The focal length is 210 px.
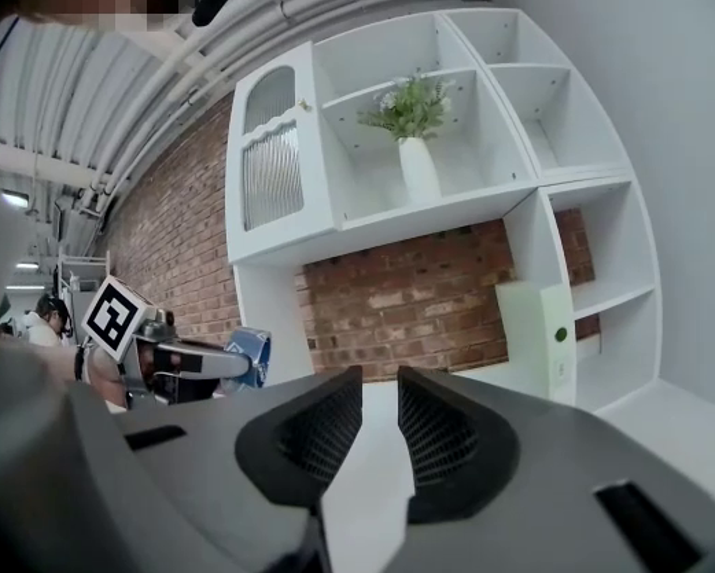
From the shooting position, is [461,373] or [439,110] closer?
[439,110]

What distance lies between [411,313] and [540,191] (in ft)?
1.68

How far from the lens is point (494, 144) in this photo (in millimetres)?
369

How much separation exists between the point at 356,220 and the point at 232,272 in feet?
2.66

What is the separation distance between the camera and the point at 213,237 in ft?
3.21

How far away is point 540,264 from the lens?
350 mm

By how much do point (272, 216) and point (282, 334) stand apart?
35.0 centimetres

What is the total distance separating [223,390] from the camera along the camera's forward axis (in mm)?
222

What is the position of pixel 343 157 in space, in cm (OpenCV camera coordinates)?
(-4.6, -37.4, 53.6)

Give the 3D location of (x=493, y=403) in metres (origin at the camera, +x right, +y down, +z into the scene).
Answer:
(0.048, 0.044, 0.062)

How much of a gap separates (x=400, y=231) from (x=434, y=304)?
0.969 ft

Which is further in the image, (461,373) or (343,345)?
(343,345)

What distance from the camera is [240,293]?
0.49m

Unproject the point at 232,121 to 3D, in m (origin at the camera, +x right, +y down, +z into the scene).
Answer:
(-0.409, -0.505, 0.490)

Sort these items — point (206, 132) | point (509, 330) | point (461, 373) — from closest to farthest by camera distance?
point (509, 330) → point (461, 373) → point (206, 132)

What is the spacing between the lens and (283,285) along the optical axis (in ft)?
2.18

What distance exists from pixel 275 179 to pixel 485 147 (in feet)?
1.82

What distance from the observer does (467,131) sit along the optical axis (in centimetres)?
48.4

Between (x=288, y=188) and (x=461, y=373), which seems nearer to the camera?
(x=288, y=188)

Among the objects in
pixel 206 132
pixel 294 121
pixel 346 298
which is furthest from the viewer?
pixel 206 132

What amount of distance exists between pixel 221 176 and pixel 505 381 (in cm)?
156.9

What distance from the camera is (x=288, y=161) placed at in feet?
1.40

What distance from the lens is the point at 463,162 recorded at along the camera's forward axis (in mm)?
530
